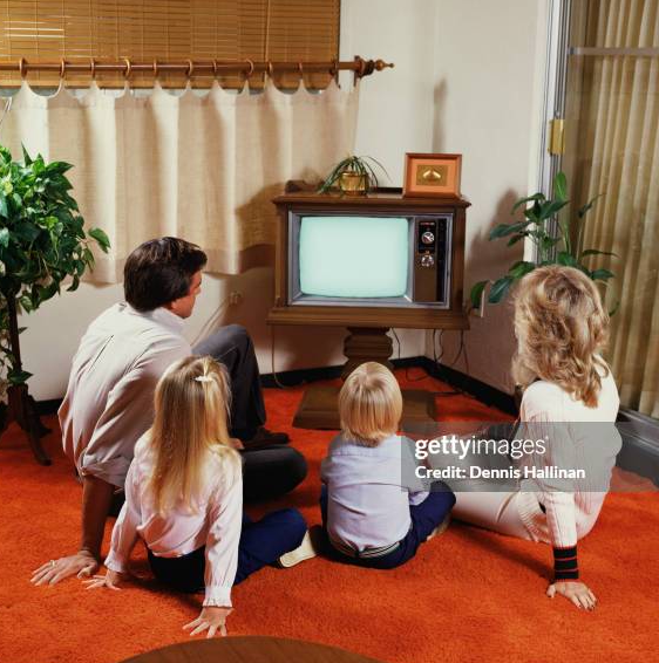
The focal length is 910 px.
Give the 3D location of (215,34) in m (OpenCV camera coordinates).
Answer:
(-0.44, -1.15, 3.53)

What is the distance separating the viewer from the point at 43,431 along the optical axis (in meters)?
3.28

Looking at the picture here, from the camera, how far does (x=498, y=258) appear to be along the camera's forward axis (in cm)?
366

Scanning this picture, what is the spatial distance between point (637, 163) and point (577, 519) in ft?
4.29

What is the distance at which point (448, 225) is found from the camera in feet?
10.7

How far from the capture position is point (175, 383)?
192cm

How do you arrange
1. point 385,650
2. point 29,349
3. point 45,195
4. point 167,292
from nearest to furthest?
point 385,650 → point 167,292 → point 45,195 → point 29,349

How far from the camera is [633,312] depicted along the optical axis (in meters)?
3.11

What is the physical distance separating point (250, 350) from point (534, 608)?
1.24m

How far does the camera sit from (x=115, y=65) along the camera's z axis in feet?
11.1

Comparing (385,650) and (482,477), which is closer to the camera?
(385,650)

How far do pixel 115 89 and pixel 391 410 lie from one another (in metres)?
1.92

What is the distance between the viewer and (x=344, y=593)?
2.22 metres

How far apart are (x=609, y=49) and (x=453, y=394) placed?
1.53 m

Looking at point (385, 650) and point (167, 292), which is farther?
point (167, 292)

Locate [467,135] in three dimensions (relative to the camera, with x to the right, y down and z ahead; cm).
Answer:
(57, -81, 377)

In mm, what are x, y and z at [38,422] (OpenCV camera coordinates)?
(-1010, 315, 3167)

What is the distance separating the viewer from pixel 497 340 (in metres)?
3.73

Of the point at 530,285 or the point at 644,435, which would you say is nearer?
the point at 530,285

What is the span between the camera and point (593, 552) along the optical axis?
246 cm

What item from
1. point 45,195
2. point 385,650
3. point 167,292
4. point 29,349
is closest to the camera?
point 385,650

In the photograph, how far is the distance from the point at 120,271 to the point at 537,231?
62.5 inches

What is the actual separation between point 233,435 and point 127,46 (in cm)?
153
